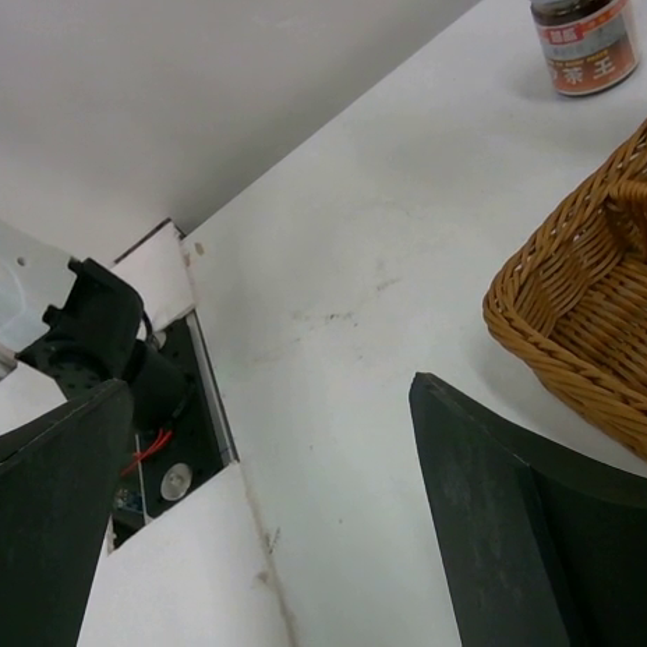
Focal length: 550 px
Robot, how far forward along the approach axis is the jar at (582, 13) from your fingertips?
0.318 metres.
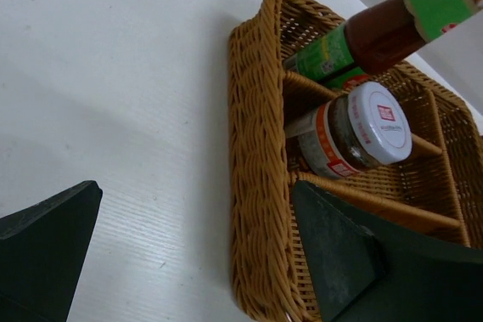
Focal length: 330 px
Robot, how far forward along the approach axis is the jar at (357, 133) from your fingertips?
0.072 metres.
